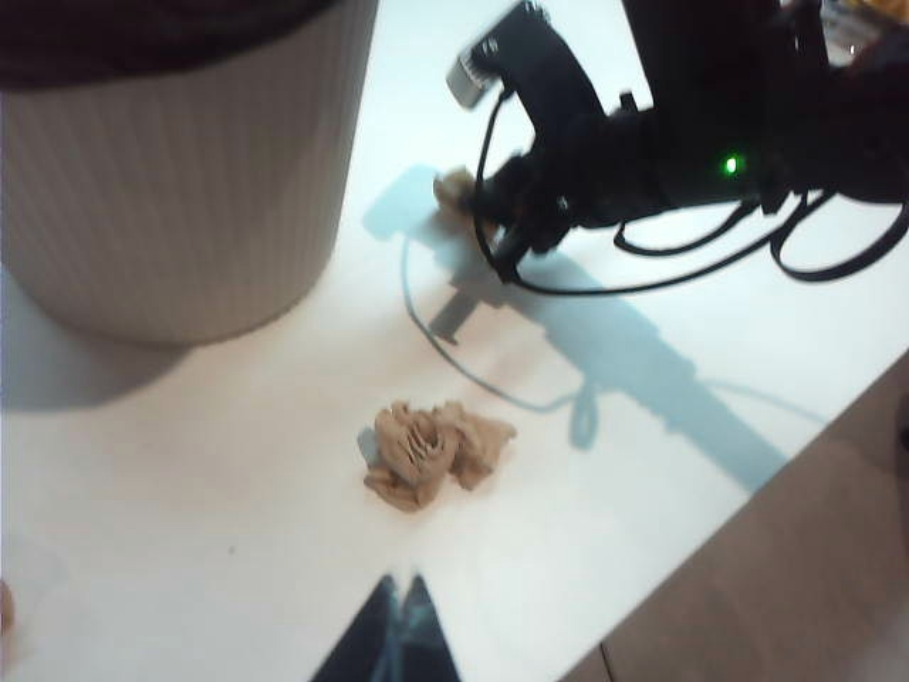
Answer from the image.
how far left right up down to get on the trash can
Roughly 3.7 in to the left and 1.2 in up.

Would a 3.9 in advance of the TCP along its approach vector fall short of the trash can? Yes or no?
yes

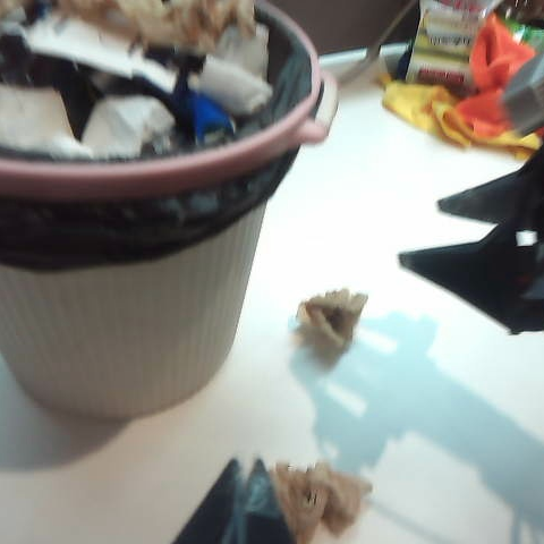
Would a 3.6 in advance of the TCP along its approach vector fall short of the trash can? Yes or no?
yes

